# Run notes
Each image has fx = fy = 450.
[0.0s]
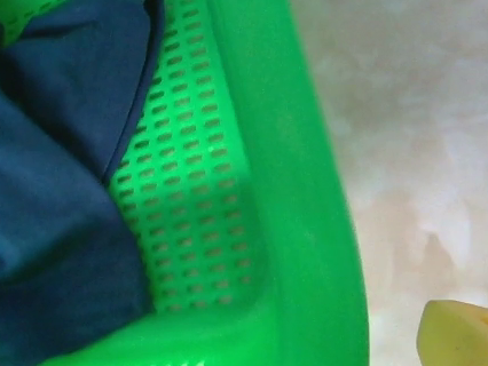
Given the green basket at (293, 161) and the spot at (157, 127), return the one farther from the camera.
the spot at (157, 127)
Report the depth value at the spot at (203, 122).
197 mm
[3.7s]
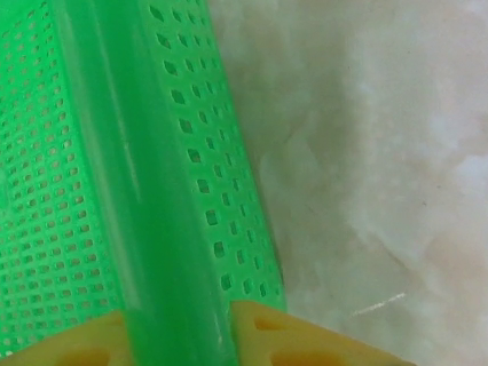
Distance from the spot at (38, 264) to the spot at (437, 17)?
193 mm
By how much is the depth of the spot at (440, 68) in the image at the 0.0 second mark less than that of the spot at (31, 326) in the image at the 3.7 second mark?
45 mm
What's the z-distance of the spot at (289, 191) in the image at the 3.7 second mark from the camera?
150 mm
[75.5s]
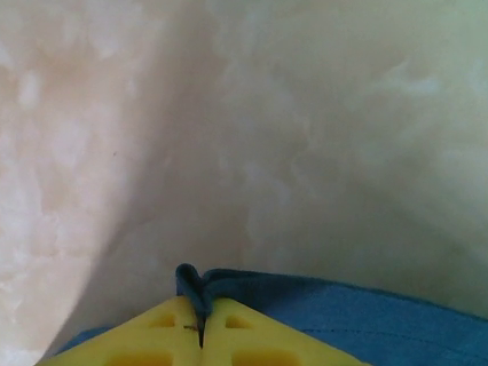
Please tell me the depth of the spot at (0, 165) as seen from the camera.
214 mm
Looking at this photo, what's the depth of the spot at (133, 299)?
213 mm
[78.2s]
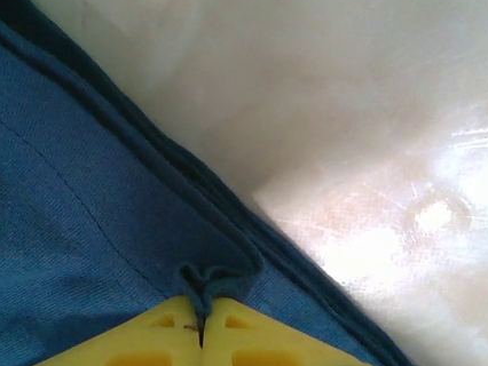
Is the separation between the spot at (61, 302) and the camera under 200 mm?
yes
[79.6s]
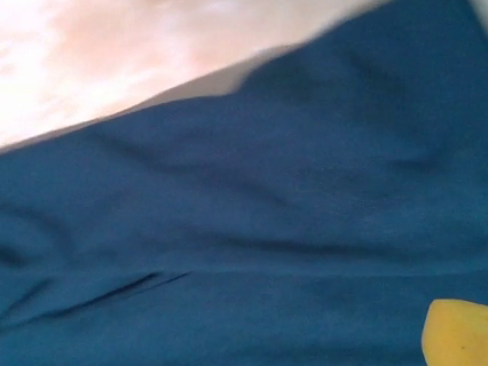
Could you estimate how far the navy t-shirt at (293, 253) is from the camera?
224 mm
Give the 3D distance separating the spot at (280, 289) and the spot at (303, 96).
95 mm
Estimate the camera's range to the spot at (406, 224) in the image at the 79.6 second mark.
206 mm
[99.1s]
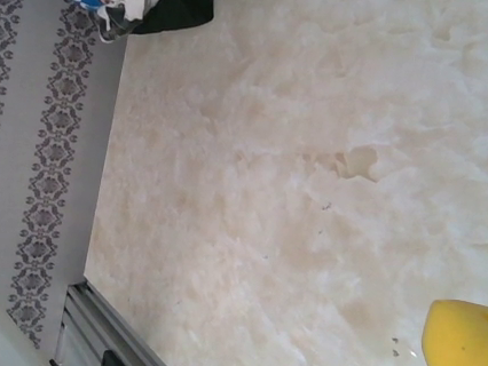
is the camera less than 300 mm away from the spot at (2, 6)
no
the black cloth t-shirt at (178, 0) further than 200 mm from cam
yes
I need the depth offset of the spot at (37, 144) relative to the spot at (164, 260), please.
175 mm
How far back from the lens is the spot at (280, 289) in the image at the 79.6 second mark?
229 mm
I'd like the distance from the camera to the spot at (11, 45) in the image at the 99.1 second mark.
691 mm
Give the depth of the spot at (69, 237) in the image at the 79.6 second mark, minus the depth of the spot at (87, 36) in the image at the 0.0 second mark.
69 mm
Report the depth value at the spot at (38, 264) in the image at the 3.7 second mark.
210 mm
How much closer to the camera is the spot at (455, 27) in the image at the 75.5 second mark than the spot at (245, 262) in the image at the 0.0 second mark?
42 mm
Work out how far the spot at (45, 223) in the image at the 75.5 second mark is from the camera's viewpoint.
216 mm
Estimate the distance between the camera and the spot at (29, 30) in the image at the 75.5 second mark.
188 mm
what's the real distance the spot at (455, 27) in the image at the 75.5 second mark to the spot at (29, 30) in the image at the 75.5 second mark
169 mm
